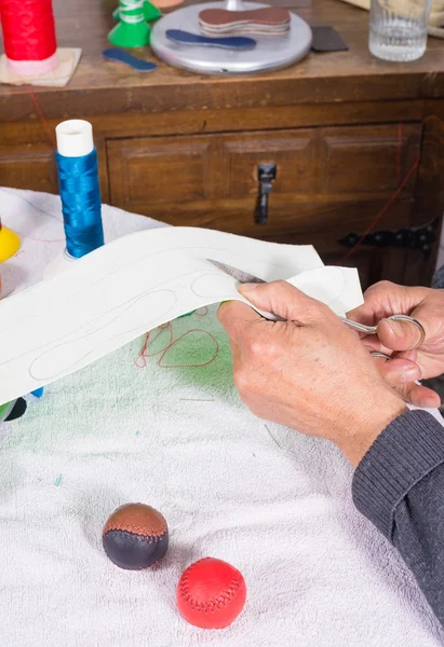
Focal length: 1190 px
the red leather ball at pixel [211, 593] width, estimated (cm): 4
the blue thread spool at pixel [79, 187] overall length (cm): 11
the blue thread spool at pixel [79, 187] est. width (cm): 3
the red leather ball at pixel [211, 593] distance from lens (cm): 73
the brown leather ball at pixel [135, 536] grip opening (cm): 4
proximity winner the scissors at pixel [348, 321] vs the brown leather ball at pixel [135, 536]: brown leather ball
